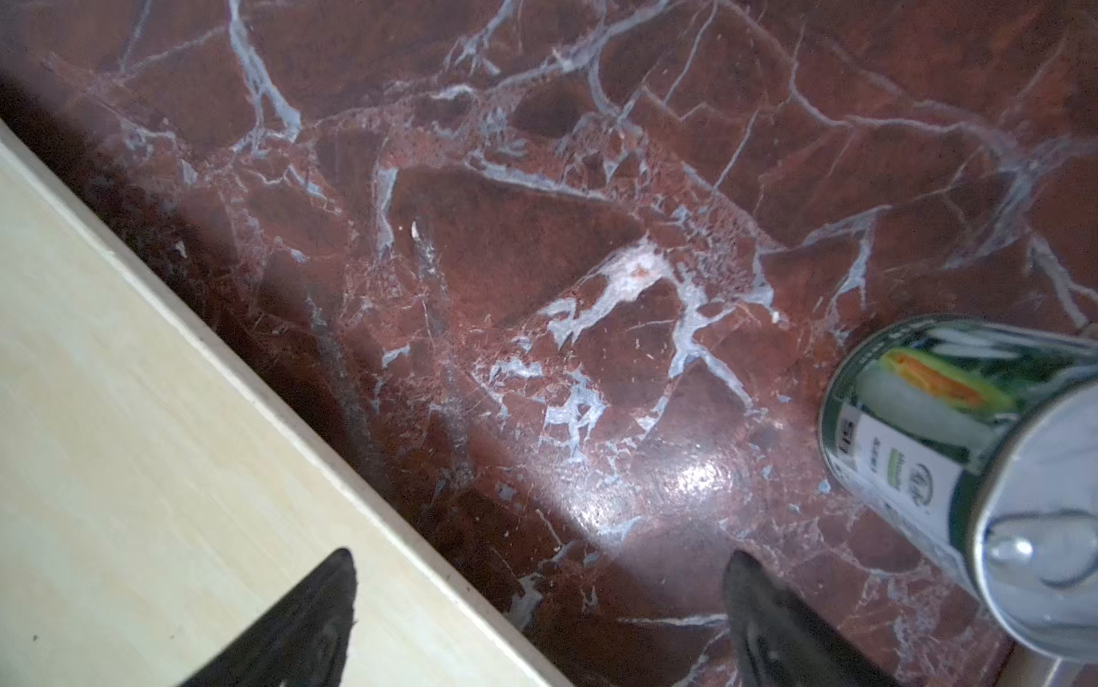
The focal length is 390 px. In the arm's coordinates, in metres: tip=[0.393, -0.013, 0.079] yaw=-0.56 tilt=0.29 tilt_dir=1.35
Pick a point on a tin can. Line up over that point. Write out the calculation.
Tin can: at (958, 413)
Spot straight below the gripper: (555, 438)
Gap right in the picture ≈ 0.110 m
Gap up in the picture ≈ 0.032 m
Picture right, in the arm's axes = (cos(yaw), sin(yaw)) = (cos(-0.56), sin(-0.56)) = (0.847, -0.531)
Picture up, in the arm's axes = (-sin(yaw), cos(yaw)) = (0.531, 0.847)
Move = gap right · picture right + gap up · picture up = 0.110 · (0.847, -0.531) + 0.032 · (0.531, 0.847) = (0.110, -0.031) m
Target = tip + move = (0.393, -0.013) + (0.110, -0.031) = (0.503, -0.044) m
Distance to move = √(0.110² + (-0.031)²) = 0.114 m
Lined up before the move (within 0.02 m)? 0.114 ≥ 0.02, so no
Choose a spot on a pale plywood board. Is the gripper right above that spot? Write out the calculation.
Pale plywood board: at (177, 499)
Spot straight below the gripper: (555, 438)
Gap right in the picture ≈ -0.156 m
Gap up in the picture ≈ -0.024 m
Picture right, in the arm's axes = (cos(yaw), sin(yaw)) = (cos(-0.56), sin(-0.56)) = (0.847, -0.531)
Picture up, in the arm's axes = (-sin(yaw), cos(yaw)) = (0.531, 0.847)
Move = gap right · picture right + gap up · picture up = -0.156 · (0.847, -0.531) + (-0.024) · (0.531, 0.847) = (-0.145, 0.063) m
Target = tip + move = (0.393, -0.013) + (-0.145, 0.063) = (0.248, 0.050) m
Distance to move = √((-0.145)² + 0.063²) = 0.158 m
Lined up (within 0.02 m)? 0.158 ≥ 0.02, so no
